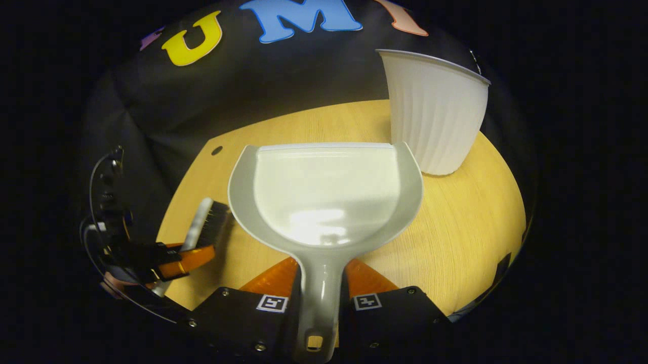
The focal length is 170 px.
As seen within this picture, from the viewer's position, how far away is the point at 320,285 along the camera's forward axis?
0.100 m

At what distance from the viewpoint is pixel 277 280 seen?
95 mm

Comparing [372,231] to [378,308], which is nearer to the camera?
[378,308]

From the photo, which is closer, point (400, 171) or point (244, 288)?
point (244, 288)

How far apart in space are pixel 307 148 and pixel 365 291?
0.533ft

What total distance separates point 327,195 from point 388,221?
67 millimetres

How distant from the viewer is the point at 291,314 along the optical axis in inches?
2.48

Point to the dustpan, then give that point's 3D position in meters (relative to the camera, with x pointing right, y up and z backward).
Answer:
(324, 194), at (0.005, 0.004, -0.169)

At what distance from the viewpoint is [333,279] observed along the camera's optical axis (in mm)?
104

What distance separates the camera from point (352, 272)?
107 millimetres

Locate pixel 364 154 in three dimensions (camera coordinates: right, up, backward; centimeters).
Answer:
(5.1, 5.5, -17.6)

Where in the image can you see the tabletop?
(455, 237)

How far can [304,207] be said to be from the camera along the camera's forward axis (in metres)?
0.166

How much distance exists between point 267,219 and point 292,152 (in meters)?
0.087

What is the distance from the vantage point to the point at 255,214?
15.6 centimetres

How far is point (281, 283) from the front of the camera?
91 mm

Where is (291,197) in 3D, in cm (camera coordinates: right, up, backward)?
(-2.9, 0.1, -17.0)

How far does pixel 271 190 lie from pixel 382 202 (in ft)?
0.382

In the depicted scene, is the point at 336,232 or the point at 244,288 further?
the point at 336,232
